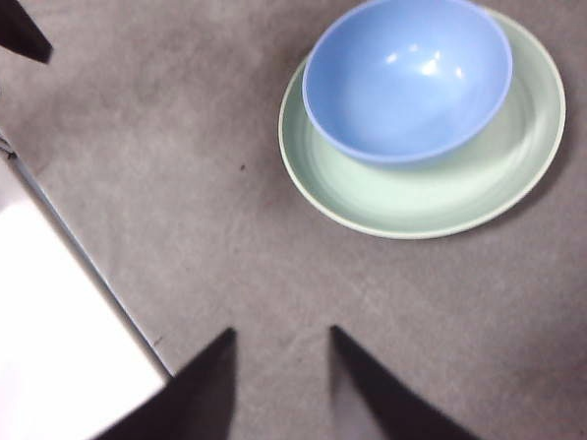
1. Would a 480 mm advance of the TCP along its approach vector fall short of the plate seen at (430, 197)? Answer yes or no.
No
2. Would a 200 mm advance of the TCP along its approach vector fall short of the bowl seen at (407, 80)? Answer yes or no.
Yes
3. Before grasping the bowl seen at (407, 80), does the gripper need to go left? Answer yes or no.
No
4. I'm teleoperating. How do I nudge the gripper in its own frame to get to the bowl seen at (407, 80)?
Right by 101 mm / up by 59 mm / forward by 269 mm
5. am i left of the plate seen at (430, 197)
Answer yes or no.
Yes
